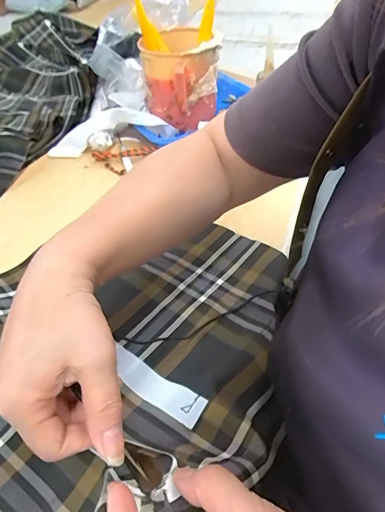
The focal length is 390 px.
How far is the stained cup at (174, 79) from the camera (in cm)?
61.4
